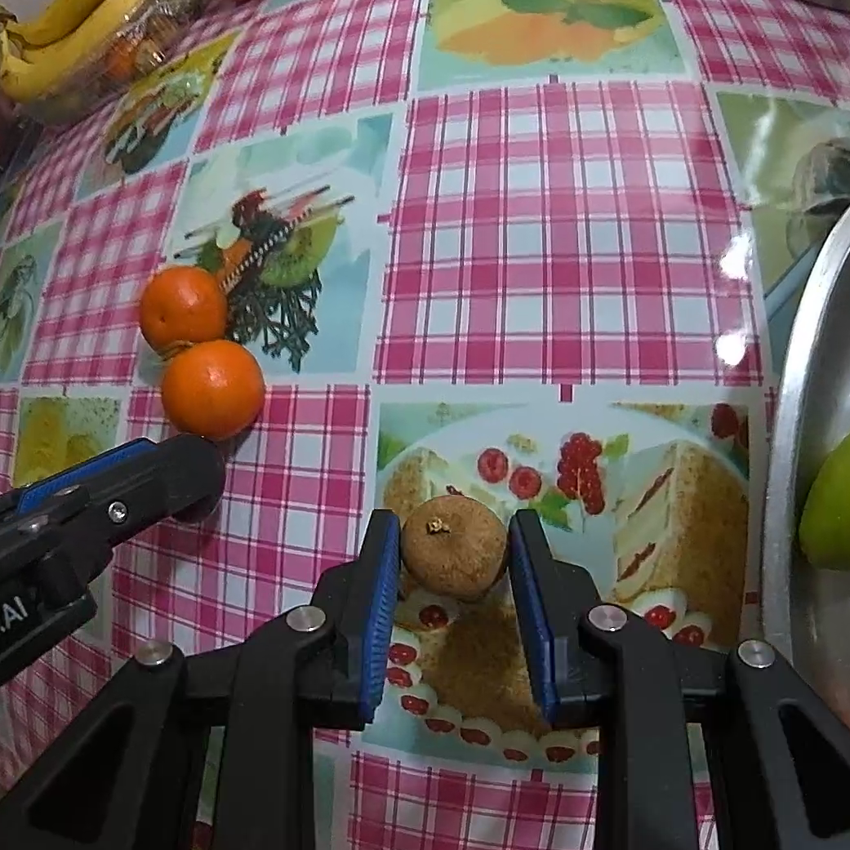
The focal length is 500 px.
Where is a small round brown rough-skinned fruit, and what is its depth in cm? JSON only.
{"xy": [452, 540], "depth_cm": 10.9}
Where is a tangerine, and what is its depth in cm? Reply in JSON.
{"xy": [212, 385], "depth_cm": 14.1}
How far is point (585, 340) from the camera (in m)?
0.144
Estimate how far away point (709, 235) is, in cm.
13.9
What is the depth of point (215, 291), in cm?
16.6
